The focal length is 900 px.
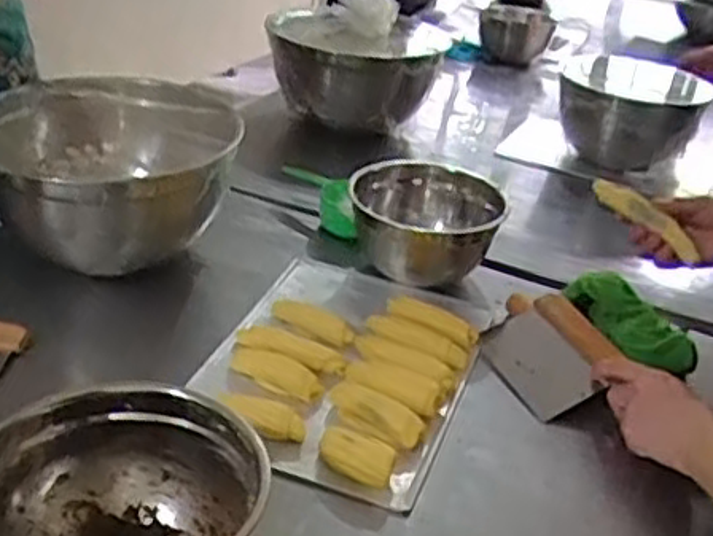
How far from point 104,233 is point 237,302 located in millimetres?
195

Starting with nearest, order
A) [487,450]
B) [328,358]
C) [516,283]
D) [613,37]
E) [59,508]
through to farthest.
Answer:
[59,508]
[487,450]
[328,358]
[516,283]
[613,37]

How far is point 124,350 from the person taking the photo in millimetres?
1027

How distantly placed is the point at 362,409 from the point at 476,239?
0.265 meters

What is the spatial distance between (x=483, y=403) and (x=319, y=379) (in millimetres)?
167

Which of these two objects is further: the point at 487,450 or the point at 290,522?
the point at 487,450

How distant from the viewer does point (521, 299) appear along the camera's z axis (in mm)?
1038

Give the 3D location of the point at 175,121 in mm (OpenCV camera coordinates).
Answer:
(-214, -173, 1061)

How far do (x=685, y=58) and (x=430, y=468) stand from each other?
1.072 meters

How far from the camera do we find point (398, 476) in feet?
2.606

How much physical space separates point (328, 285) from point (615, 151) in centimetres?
63.4

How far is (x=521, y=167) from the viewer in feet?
4.816

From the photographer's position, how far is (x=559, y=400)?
903mm

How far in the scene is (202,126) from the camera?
3.461ft

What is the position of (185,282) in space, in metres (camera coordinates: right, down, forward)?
(-0.200, 0.017, 1.046)

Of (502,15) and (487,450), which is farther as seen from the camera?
(502,15)

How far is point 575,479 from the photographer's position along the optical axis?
0.807 meters

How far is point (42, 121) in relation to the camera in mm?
1047

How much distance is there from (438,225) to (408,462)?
0.369 m

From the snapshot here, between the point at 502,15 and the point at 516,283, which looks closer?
the point at 516,283

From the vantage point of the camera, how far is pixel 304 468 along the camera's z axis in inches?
31.40

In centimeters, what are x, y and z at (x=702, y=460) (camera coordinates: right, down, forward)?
(26.7, 14.9, 69.4)

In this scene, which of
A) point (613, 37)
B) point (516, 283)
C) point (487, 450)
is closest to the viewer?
point (487, 450)
